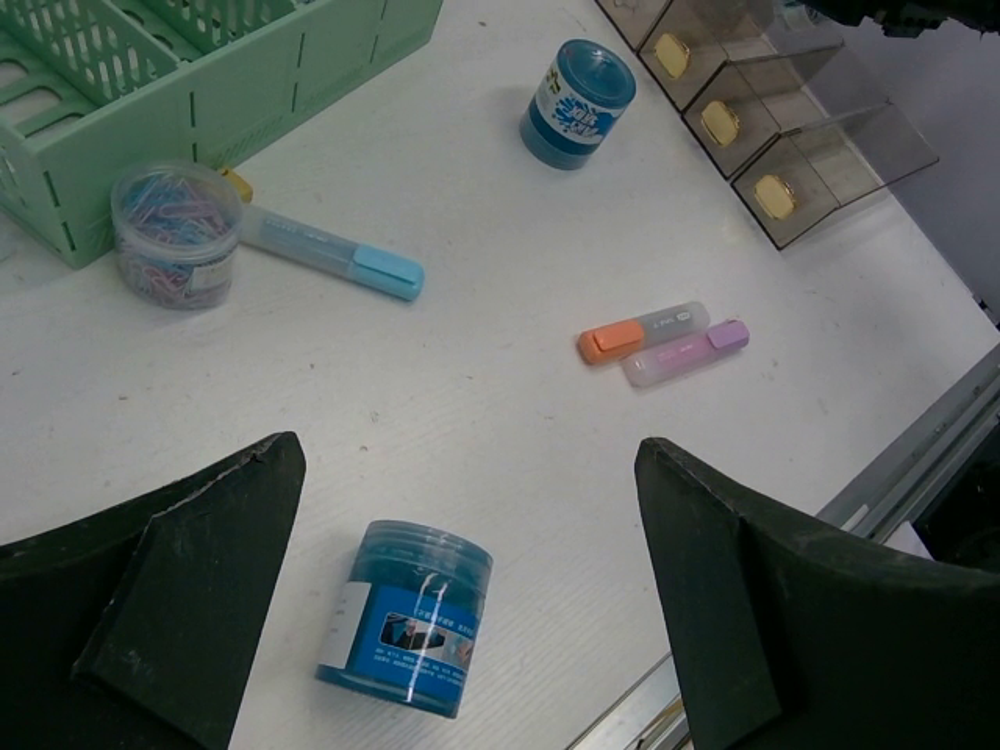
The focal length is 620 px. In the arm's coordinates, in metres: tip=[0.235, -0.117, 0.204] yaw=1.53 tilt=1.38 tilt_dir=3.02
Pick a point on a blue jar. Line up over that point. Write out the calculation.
Blue jar: pixel (403, 617)
Where the gripper would land: (352, 563)
Gap right in the picture ≈ 0.019 m
Gap up in the picture ≈ -0.024 m
Picture right, in the arm's axes = (cos(yaw), sin(yaw)) = (cos(1.53), sin(1.53)) = (0.041, 0.999)
Picture up, in the arm's axes = (-sin(yaw), cos(yaw)) = (-0.999, 0.041)
Move = gap right × picture right + gap up × picture up = 0.019 × (0.041, 0.999) + (-0.024) × (-0.999, 0.041) = (0.025, 0.018) m
Target = tip + move = (0.235, -0.117) + (0.025, 0.018) = (0.260, -0.099) m
Distance to move = √(0.025² + 0.018²) = 0.031 m
Lined up before moving (within 0.02 m)? 0.031 ≥ 0.02, so no
